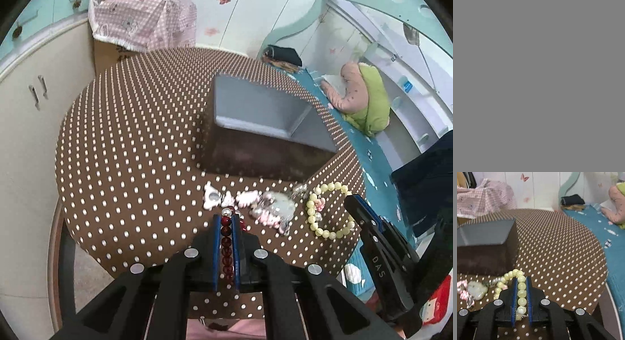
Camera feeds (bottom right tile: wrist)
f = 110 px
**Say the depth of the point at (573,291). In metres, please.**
0.162

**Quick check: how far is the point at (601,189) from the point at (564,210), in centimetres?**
89.7

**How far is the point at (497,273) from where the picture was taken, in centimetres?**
18.2

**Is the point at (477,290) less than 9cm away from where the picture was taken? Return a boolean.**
false

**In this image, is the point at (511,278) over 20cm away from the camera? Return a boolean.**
false

